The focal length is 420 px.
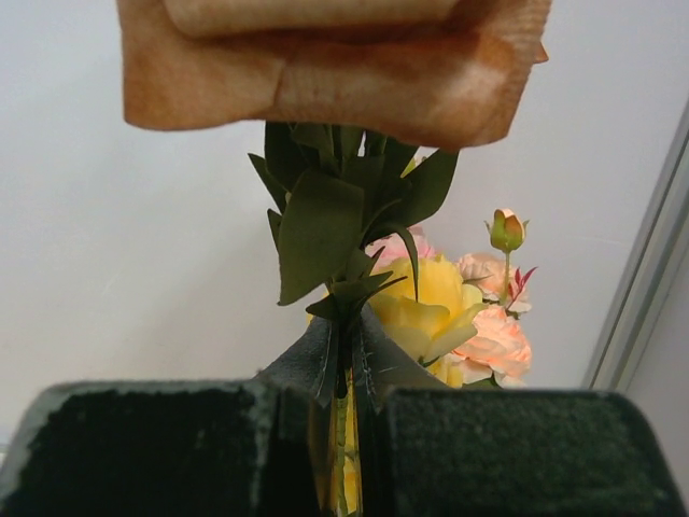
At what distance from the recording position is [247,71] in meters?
0.06

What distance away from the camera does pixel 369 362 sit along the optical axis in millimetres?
88

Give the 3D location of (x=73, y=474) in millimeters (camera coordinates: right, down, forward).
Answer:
(-20, 15, 30)

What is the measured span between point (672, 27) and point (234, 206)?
455mm

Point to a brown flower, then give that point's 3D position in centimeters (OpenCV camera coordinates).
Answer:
(323, 65), at (-0.4, -2.9, 6.3)

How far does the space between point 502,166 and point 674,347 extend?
24.3 centimetres

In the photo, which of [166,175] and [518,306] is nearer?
[518,306]

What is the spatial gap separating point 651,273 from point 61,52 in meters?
0.65

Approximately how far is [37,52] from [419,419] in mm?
579

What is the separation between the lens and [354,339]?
104 millimetres

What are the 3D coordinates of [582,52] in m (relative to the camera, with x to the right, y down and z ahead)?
(0.216, -0.194, 0.385)

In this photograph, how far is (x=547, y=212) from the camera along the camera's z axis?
43.7 cm

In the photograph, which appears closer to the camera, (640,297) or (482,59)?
(482,59)

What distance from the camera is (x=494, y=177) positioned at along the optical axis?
43.2 centimetres

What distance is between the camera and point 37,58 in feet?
1.46

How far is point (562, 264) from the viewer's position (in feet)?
1.48

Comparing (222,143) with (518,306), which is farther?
(222,143)

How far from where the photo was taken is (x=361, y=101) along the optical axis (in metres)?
0.06
